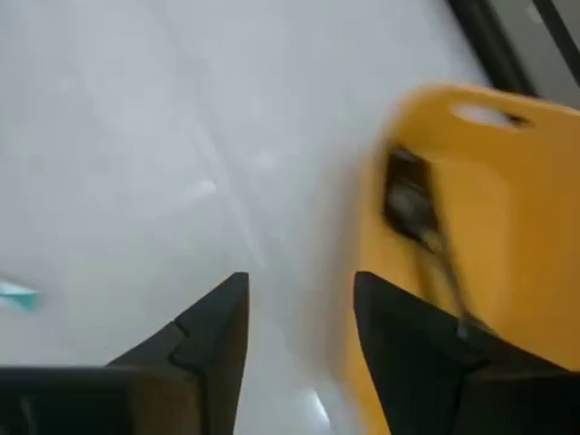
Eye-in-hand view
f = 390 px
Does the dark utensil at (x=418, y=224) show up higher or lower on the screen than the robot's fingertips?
In the picture, the dark utensil at (x=418, y=224) appears higher than the robot's fingertips.
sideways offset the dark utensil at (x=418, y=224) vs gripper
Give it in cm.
From here, 9.7 cm to the right.
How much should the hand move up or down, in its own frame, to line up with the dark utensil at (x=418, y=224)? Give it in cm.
It's 4.3 cm down.
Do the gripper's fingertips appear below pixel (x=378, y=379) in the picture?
No.
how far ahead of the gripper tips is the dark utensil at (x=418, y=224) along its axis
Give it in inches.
I'd say 6.2 in.
